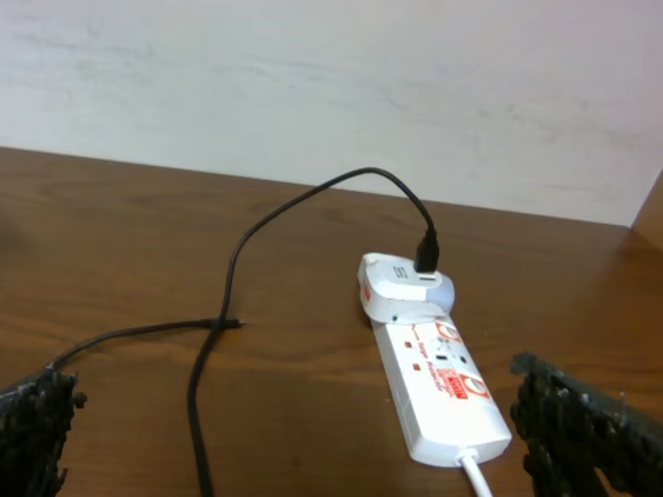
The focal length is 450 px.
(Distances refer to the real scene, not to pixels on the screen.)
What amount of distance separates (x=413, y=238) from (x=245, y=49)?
29.3 centimetres

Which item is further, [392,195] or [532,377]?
[392,195]

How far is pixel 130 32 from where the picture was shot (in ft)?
1.603

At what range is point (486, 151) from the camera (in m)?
0.600

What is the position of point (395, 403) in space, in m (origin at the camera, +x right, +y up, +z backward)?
(0.043, -0.106, -0.310)

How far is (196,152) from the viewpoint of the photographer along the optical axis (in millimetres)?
567

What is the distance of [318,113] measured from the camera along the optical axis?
0.556m

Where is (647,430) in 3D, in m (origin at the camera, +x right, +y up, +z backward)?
(0.047, -0.027, -0.072)

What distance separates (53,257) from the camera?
14.72 inches

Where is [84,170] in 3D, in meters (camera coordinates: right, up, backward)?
(-0.305, 0.097, -0.523)

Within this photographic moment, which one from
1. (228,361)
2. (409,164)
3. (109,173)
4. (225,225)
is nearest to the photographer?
(228,361)

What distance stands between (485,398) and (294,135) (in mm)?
388

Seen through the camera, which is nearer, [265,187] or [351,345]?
[351,345]

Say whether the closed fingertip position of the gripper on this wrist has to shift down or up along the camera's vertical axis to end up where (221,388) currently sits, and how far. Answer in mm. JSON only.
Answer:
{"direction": "down", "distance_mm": 59}

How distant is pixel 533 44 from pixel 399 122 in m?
0.169

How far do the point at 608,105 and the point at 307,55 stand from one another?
37.5 cm

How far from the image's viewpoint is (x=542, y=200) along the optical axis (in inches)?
25.35

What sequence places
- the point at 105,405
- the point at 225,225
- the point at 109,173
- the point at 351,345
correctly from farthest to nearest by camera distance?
the point at 109,173 → the point at 225,225 → the point at 351,345 → the point at 105,405

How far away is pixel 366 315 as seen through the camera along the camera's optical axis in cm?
38.9

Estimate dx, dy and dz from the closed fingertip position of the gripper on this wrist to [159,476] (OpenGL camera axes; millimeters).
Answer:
(-83, -90, -140)

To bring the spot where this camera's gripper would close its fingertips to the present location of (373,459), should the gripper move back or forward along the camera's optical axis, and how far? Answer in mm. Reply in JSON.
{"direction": "forward", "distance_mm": 178}

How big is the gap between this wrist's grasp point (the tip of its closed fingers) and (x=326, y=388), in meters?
0.227

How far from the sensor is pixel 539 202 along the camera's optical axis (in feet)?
2.116

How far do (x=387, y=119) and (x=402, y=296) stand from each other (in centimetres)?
30.5

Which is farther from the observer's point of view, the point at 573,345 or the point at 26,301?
the point at 573,345

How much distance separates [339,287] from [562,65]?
0.389 meters

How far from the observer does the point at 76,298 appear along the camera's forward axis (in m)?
0.337
